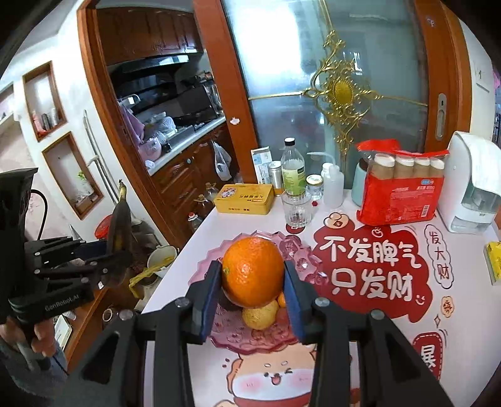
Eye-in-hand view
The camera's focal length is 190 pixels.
Input: which one is shorter in length in real life, the plastic bottle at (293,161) or the small orange at (253,262)?
1. the small orange
2. the plastic bottle
Output: 1
Input: Depth check: is the small orange at (253,262) closer to or farther from the camera than the yellow box at (235,198) is? Pick closer or farther.
1. closer
2. farther
Output: 1
Input: Pick farther or closer: relative to the camera, which way must the small orange at (253,262) move to reach the plastic bottle?
1. closer
2. farther
Output: 2
Input: relative to the plastic bottle, is the small orange at (253,262) down or up in the photo
1. down
2. up
Output: 1
